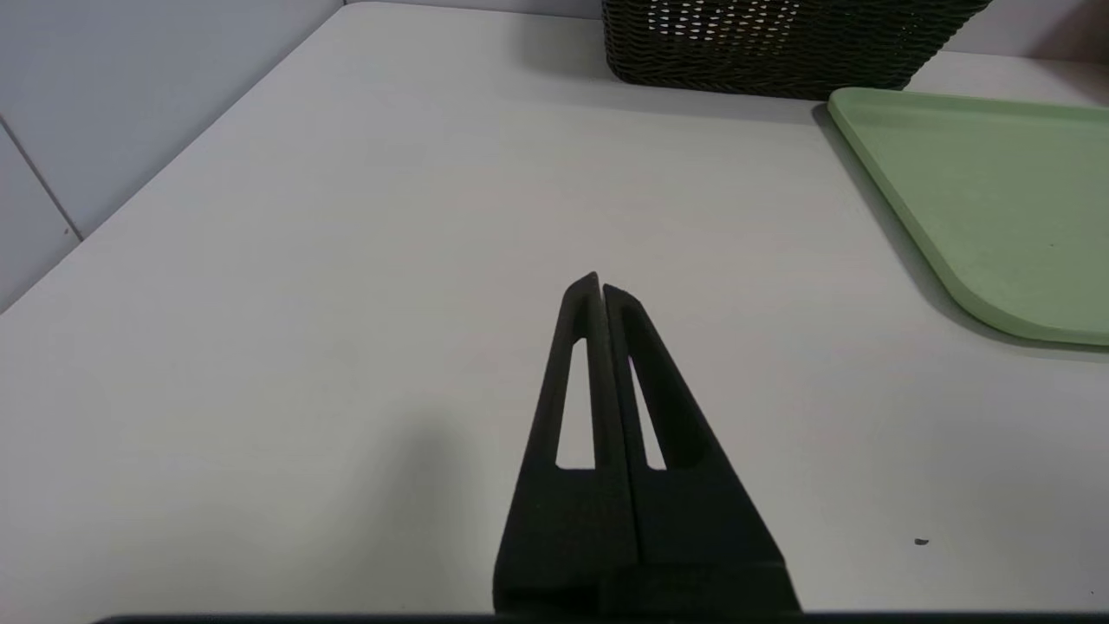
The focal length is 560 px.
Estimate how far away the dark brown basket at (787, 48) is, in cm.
40.4
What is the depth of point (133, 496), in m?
0.180
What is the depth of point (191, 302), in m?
0.245
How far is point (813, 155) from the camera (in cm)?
37.7
